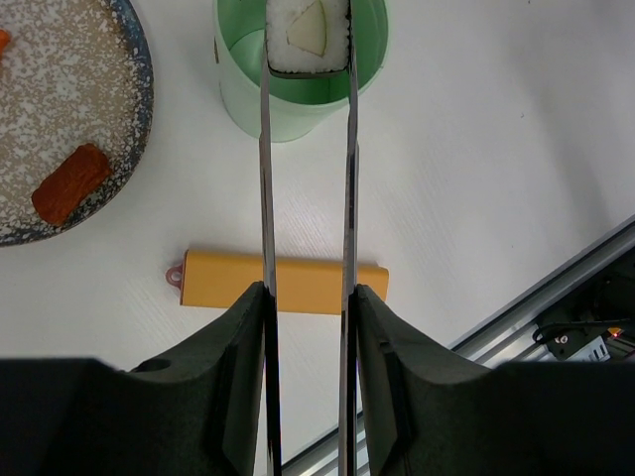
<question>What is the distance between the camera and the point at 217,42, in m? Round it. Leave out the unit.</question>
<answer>0.22</answer>
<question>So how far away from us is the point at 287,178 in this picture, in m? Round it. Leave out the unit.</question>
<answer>0.38</answer>
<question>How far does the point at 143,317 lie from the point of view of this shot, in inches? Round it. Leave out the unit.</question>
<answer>15</answer>
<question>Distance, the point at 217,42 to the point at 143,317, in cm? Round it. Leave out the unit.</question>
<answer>26</answer>
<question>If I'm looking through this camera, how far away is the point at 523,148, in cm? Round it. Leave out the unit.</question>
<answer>44</answer>
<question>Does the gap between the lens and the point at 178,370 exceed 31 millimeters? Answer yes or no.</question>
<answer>yes</answer>
